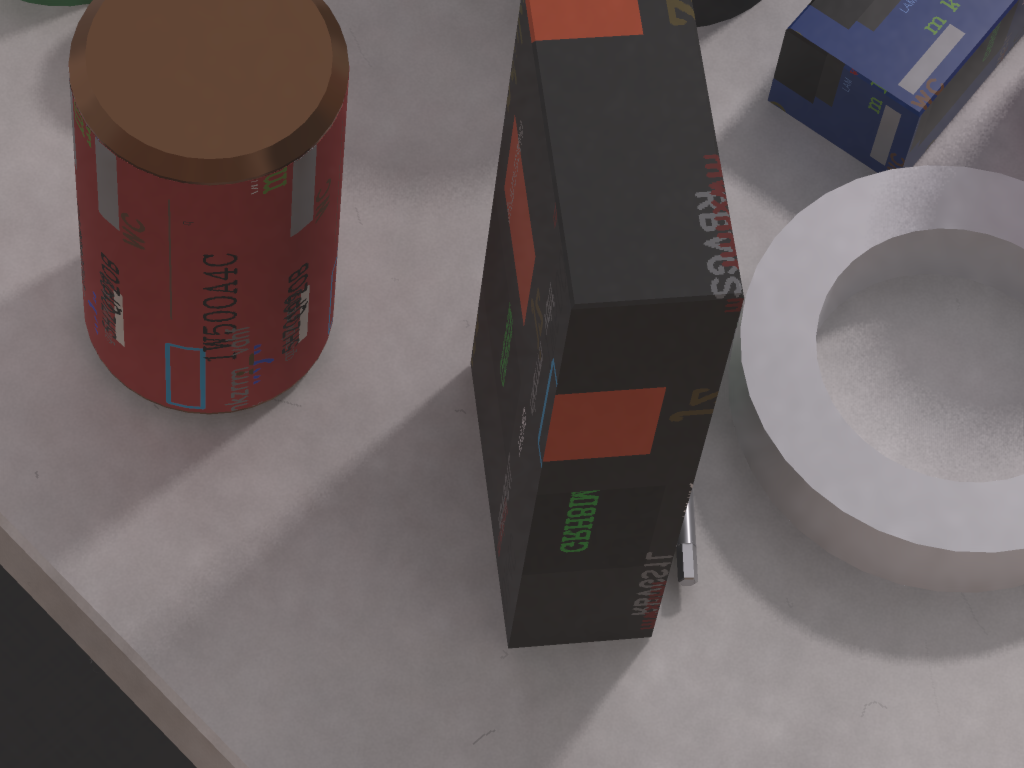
Determine whether the can at (208, 193) is positioned at a distance of less than 30 cm from the camera.
Answer: no
Determine whether the box at (600, 314) is positioned at a distance of less than 130 cm from the camera.
Answer: yes
Determine whether the surface at (256, 281) is positioned at a distance of less than 200 cm from the camera.
Answer: yes
